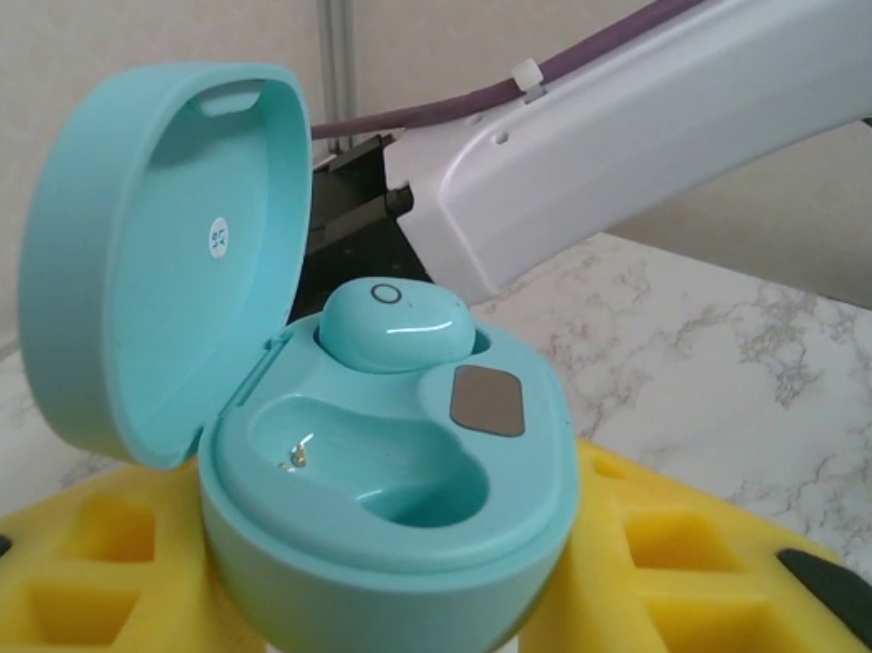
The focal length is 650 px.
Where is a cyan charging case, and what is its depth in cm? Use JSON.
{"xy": [395, 549], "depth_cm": 6.1}
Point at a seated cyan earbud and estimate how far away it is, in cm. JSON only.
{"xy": [383, 325], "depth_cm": 9.3}
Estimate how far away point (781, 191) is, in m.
0.689
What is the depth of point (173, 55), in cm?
68.5
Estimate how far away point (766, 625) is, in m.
0.061
